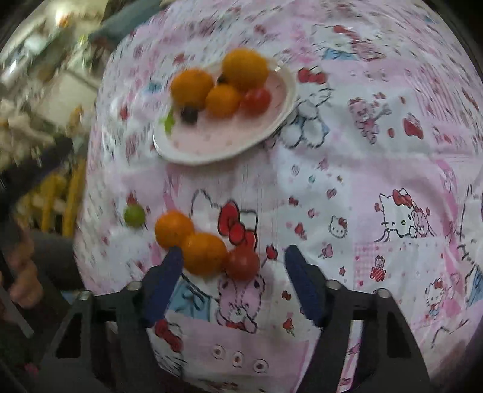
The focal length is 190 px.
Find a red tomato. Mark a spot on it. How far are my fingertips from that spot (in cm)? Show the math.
Where the fingertips would meet: pixel (235, 252), depth ≈ 12.9 cm
Red tomato: pixel (242, 262), depth ≈ 14.9 cm
Forward = object depth - fingertip depth = 14.9 - 12.9 = 2.0 cm
Right of the fingertips ≈ 0.6 cm
Down from the fingertips ≈ 1.5 cm
Total distance = sqrt(forward^2 + right^2 + down^2) = sqrt(2.0^2 + 0.6^2 + 1.5^2) = 2.6 cm
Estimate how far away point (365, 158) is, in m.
0.144
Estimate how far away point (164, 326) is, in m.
0.160
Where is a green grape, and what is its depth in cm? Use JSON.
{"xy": [134, 215], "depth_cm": 20.9}
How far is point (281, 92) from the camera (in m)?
0.190
